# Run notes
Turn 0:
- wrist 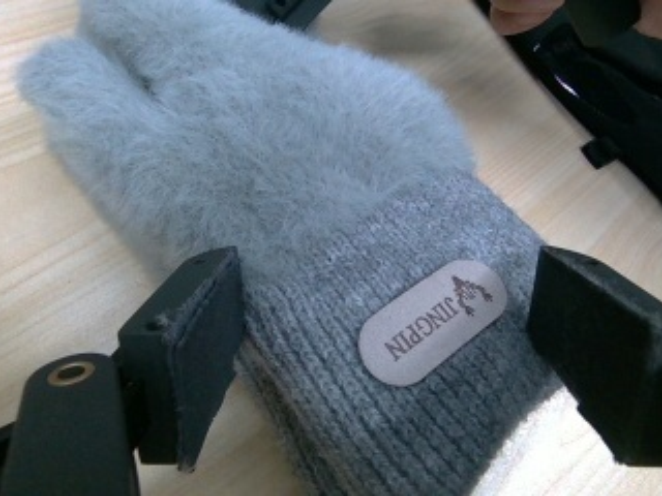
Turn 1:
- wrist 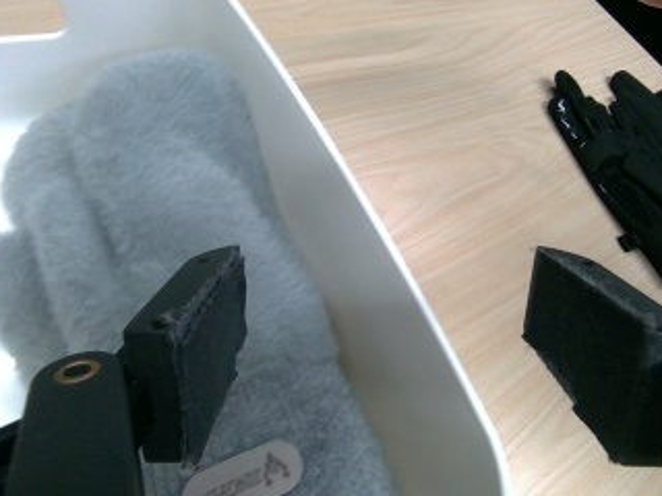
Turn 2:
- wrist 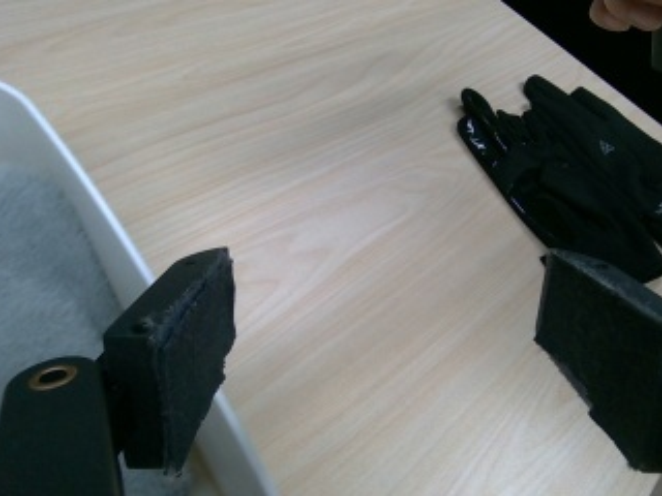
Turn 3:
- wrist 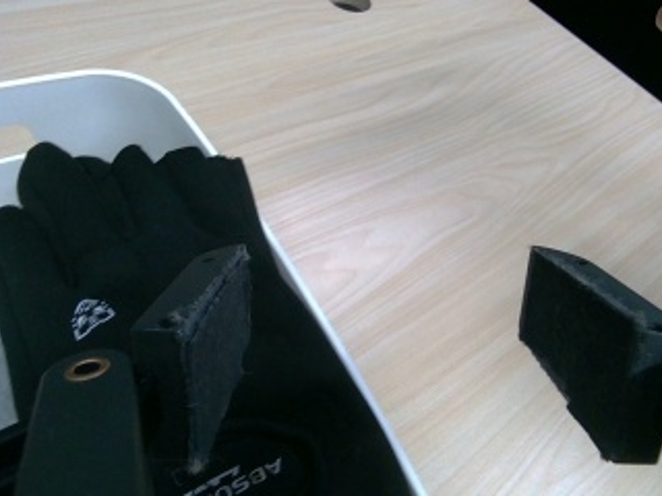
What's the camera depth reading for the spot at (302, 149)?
35.4 centimeters
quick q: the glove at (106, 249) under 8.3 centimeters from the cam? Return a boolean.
false
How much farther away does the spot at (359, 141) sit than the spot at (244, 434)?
22.8 centimeters
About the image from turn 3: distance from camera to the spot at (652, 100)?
49.7 centimeters
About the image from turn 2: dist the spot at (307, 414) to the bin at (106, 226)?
13.9 centimeters
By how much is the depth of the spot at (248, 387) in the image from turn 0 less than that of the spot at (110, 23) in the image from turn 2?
23.8 centimeters
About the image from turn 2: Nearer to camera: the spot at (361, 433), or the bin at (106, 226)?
the bin at (106, 226)
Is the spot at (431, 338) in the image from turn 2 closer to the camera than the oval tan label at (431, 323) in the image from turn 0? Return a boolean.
false
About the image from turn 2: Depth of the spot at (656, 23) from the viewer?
20.2 centimeters
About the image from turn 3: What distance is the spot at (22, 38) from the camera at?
36.5 centimeters
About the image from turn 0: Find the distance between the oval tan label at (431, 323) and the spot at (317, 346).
2.5 centimeters
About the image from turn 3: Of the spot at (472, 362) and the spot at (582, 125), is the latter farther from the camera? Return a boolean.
true
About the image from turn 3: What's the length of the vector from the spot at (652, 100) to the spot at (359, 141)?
37.8 centimeters
